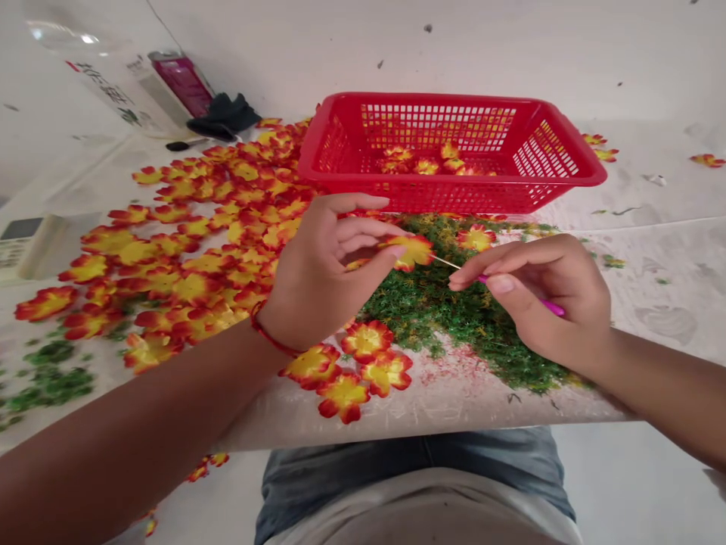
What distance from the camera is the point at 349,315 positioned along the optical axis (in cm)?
18.8

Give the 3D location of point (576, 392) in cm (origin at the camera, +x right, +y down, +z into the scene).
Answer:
(20.7, 15.7, 20.2)

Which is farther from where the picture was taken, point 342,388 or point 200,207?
point 200,207

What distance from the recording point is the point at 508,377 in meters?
0.22

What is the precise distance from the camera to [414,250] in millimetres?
209

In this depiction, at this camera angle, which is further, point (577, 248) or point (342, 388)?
point (342, 388)

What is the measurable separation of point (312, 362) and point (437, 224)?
253 millimetres

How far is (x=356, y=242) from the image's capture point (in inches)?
8.66

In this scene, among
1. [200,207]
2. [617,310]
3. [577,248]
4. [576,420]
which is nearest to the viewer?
[577,248]

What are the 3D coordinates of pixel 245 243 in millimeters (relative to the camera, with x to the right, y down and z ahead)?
(-144, -49, 325)

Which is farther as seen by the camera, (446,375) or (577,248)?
(446,375)

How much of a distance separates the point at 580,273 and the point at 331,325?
0.17m

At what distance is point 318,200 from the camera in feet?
0.56

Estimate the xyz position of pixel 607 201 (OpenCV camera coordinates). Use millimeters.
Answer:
(389, -151, 318)

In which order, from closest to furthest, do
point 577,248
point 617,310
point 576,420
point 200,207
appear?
point 577,248 < point 576,420 < point 617,310 < point 200,207

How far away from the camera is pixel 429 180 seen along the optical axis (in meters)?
0.26

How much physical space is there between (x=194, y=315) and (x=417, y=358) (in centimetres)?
23.9

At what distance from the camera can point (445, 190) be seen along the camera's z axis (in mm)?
317

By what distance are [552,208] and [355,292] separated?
1.185 feet

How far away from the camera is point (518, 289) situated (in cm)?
13.5

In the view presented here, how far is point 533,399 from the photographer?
20.4cm

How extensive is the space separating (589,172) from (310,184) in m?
0.34

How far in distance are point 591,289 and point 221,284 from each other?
1.139 feet
